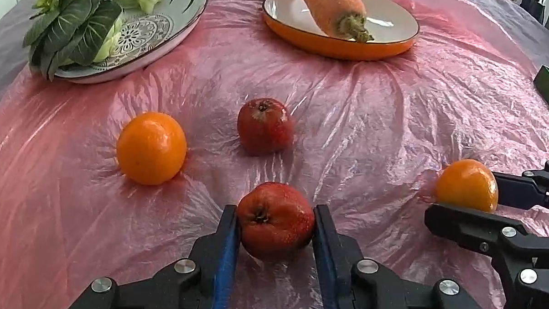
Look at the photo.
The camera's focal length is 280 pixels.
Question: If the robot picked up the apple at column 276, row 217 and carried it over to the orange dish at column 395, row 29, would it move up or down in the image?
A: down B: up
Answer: B

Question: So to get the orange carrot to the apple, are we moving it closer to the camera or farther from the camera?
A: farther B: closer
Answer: B

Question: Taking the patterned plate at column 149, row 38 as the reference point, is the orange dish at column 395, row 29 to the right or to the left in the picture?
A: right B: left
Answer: A

